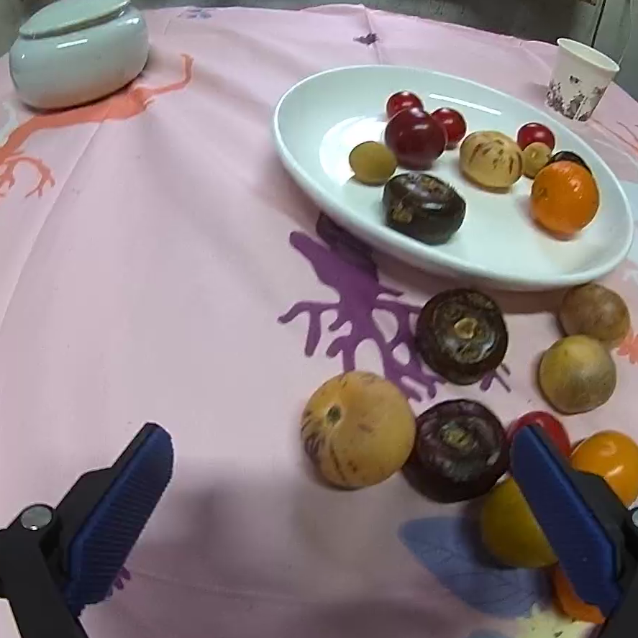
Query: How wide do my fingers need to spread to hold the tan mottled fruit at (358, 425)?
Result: ~3.9 cm.
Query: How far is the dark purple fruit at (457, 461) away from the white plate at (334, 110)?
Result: ~26.2 cm.
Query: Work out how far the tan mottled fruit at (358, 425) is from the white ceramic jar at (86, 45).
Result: ~35.8 cm.
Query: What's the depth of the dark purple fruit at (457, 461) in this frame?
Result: ~15.3 cm.
